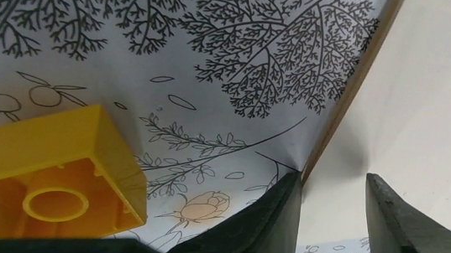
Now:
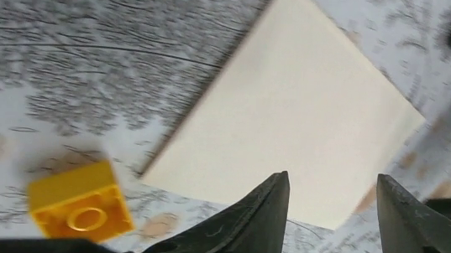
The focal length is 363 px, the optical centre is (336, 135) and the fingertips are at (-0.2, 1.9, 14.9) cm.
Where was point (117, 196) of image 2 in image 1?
[99, 172]
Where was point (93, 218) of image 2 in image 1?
[68, 204]
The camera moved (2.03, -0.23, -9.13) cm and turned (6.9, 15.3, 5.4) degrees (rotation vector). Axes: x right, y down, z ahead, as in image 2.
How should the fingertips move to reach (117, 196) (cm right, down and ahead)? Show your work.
Same point in image 1: (99, 172)
Lens distortion: small
Corrected for the turn = (99, 172) rotated by (-6.9, -15.3, -5.4) degrees = (-75, 268)
Disparity in x = -75 − 117 = -192 px
Pixels from centre = -75 − 336 = -411 px
Depth = (focal length × move right − pixels from centre × move ahead) ÷ disparity = (363 × 2.03 − (-411) × (-9.13)) ÷ (-192) = (736.89 − 3752.43) ÷ (-192) = -3015.54 ÷ (-192) = 15.7 cm
Right of the camera = (x − centre x) × depth ÷ focal length = (117 − 336) × 15.7 ÷ 363 = -9.5 cm
Down from the camera = (y − centre y) × depth ÷ focal length = (196 − 135) × 15.7 ÷ 363 = 2.6 cm
From the fingertips = (right, down, depth) − fingertips = (-9.5, 2.6, 15.7) − (-0.2, 1.9, 14.9) = (-9.3, 0.7, 0.8) cm
Would closing now pinch that exact spot? no
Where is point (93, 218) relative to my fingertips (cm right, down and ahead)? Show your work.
Same point in image 1: (68, 204)
Lens distortion: small
Corrected for the turn = (68, 204) rotated by (-6.9, -15.3, -5.4) degrees = (-128, 319)
Disparity in x = -128 − 93 = -221 px
Pixels from centre = -128 − 336 = -464 px
Depth = (focal length × move right − pixels from centre × move ahead) ÷ disparity = (363 × 2.03 − (-464) × (-9.13)) ÷ (-221) = (736.89 − 4236.32) ÷ (-221) = -3499.43 ÷ (-221) = 15.8 cm
Right of the camera ≈ -10.7 cm
Down from the camera ≈ 3.7 cm
From the fingertips = (right, down, depth) − fingertips = (-10.7, 3.7, 15.8) − (-0.2, 1.9, 14.9) = (-10.5, 1.8, 0.9) cm
Would closing now pinch that exact spot? no
